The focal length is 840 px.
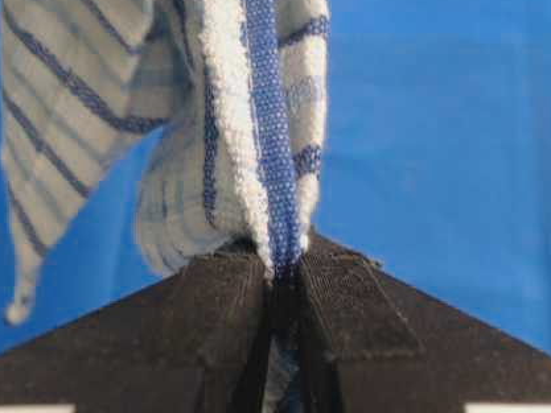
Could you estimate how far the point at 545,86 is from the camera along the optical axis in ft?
1.875

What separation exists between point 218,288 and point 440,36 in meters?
0.506

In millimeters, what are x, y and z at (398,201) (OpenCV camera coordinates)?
(80, -3, 545)

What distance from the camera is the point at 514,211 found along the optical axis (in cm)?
53.7

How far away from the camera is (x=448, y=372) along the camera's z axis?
0.090 m

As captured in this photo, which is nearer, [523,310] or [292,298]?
[292,298]

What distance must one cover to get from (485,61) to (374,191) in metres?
0.126

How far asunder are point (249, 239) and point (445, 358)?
5.1 cm

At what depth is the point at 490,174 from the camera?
54.9 cm

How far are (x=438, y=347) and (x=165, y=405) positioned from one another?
0.031m

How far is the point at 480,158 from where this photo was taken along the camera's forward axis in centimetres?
55.4

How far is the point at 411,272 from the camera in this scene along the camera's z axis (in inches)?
20.57

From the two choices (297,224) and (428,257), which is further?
(428,257)

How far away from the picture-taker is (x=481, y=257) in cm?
52.5

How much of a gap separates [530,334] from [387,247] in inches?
3.95

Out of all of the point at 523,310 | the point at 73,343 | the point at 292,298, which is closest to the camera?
the point at 73,343

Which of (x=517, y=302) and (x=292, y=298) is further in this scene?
(x=517, y=302)

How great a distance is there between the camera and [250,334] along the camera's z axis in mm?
121

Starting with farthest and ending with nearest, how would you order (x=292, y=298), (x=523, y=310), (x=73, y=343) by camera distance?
(x=523, y=310) → (x=292, y=298) → (x=73, y=343)

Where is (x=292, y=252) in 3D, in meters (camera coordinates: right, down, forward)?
(0.003, 0.007, 0.133)

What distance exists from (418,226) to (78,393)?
0.462 meters

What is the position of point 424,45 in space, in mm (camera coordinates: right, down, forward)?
(104, -113, 590)

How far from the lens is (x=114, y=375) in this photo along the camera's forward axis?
91 millimetres
